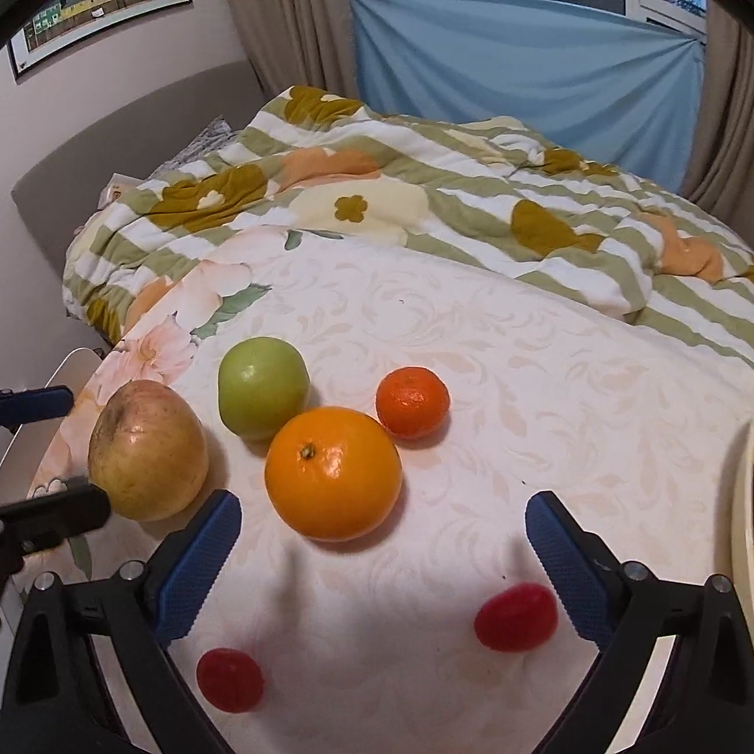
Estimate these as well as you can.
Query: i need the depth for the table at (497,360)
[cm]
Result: 20.3 cm
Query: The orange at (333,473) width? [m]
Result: 0.056 m
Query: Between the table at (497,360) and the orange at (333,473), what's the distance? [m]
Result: 0.124 m
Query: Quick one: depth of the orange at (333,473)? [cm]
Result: 12.9 cm
